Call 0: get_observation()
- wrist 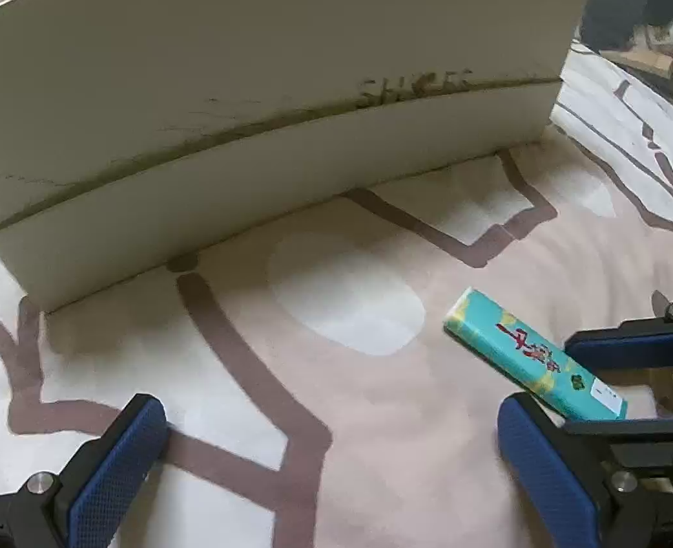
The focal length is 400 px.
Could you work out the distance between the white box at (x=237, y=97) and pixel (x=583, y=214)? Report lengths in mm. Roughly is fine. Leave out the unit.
181
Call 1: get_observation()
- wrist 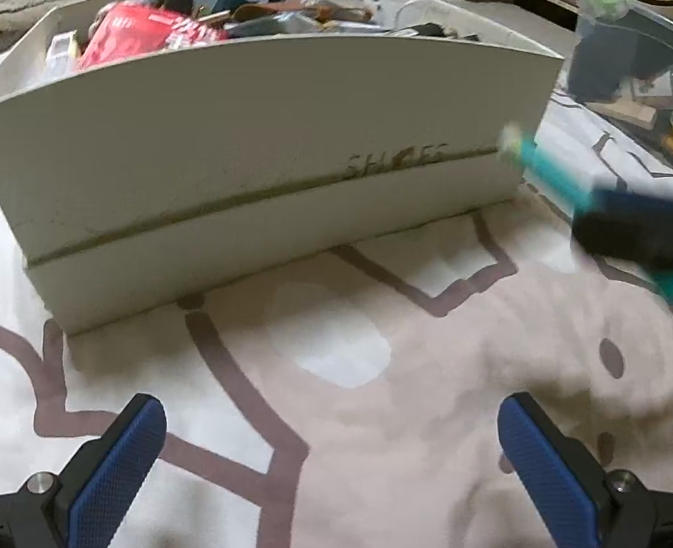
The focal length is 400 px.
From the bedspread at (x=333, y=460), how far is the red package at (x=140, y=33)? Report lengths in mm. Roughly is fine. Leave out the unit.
195
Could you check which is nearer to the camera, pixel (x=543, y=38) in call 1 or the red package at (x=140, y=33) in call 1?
red package at (x=140, y=33) in call 1
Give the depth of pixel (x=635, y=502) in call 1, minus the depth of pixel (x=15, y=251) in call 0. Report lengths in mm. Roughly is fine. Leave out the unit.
-52
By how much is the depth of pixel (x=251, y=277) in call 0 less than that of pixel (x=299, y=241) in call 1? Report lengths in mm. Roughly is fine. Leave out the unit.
48
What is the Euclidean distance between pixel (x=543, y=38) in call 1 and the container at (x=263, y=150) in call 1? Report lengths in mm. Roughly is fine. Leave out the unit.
988
